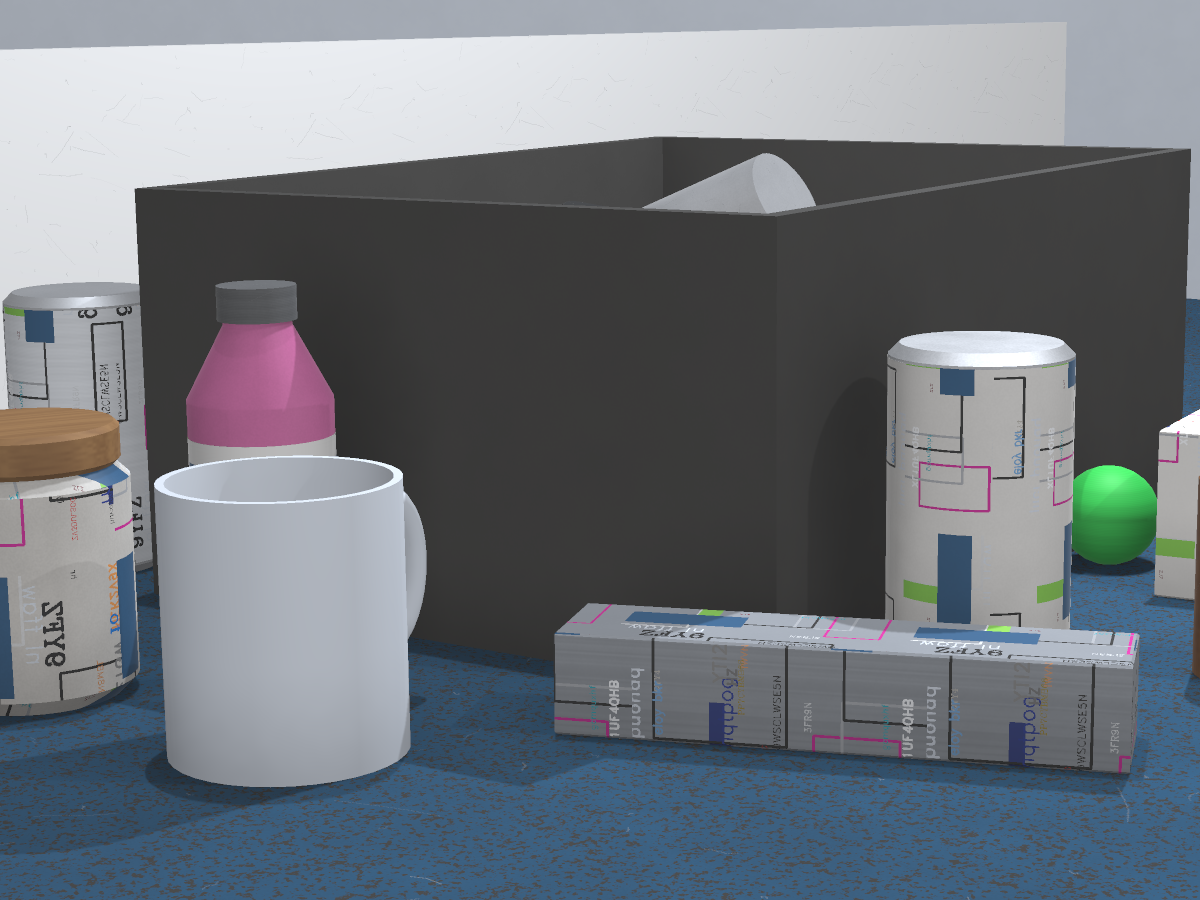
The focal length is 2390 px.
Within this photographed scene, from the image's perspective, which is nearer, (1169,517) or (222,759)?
(222,759)

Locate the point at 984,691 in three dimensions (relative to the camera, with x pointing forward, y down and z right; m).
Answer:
(0.764, 0.077, 0.123)

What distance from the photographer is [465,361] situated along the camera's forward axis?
897 millimetres

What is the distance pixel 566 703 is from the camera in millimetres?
803

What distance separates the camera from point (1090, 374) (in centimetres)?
106.0

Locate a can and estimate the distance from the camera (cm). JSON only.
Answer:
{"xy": [980, 479], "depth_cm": 82.5}

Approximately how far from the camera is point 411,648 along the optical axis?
0.917 meters

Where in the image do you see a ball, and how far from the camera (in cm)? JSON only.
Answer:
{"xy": [1112, 515], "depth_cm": 101.4}

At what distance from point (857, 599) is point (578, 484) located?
113mm

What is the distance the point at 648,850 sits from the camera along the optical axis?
69.5 cm

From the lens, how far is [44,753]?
793mm

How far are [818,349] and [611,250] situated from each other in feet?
0.267

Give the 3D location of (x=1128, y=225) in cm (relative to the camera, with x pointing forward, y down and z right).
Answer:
(108.2, -10.1, 23.9)

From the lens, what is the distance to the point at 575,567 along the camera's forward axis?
0.884m

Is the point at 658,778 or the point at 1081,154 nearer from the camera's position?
the point at 658,778

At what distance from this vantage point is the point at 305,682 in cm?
75.1

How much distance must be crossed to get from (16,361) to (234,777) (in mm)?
332

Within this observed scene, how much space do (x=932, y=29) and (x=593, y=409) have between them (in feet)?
3.563

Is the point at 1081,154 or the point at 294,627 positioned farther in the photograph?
the point at 1081,154
